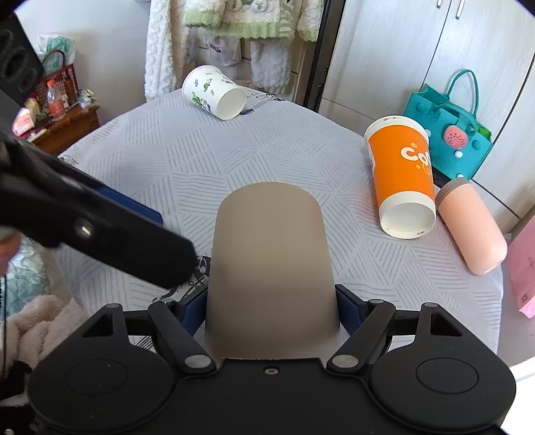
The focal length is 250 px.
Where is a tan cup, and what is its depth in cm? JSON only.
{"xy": [272, 264], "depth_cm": 10.9}
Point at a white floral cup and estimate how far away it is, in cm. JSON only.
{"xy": [214, 92], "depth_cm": 29.1}
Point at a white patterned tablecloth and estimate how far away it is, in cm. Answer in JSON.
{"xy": [201, 161], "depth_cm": 26.6}
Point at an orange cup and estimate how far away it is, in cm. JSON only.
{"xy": [401, 181], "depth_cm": 21.3}
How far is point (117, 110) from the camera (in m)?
1.115
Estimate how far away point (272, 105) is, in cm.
37.0
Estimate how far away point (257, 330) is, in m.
0.093
